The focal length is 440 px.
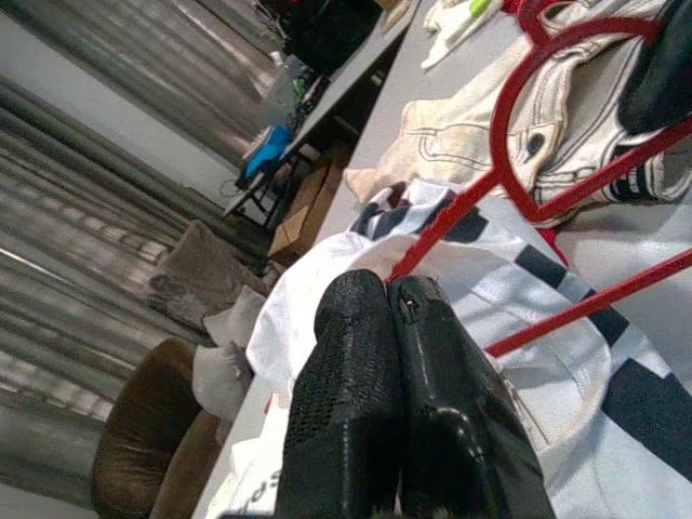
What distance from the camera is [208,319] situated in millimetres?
1437

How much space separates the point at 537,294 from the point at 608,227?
0.130 m

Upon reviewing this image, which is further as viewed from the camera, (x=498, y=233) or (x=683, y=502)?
(x=498, y=233)

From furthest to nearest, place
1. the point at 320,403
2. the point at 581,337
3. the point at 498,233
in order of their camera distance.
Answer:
the point at 498,233 → the point at 581,337 → the point at 320,403

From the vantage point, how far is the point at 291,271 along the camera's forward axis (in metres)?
0.272

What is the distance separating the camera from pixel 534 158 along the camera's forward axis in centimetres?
33.3

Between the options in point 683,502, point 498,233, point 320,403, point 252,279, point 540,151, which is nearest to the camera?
point 320,403

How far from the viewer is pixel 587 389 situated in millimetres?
178

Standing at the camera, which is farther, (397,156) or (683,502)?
(397,156)

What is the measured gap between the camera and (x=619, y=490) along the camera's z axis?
0.504 feet

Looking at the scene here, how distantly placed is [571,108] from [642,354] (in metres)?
0.225

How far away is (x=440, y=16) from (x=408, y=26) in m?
0.264

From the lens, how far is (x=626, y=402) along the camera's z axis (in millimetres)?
174

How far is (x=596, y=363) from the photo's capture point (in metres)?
0.180

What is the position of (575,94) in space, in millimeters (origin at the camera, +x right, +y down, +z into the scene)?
(181, -135, 332)

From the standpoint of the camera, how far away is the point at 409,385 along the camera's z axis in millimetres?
64

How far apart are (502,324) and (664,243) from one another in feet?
0.418

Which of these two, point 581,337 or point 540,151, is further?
point 540,151

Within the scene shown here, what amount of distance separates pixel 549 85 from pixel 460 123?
96 mm

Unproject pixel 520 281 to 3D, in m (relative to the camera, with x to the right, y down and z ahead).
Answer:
(0.085, 0.007, 0.208)

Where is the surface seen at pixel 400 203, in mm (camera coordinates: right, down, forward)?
(40, -45, 307)

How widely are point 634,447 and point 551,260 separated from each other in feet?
0.308

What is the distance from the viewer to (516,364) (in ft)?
0.659
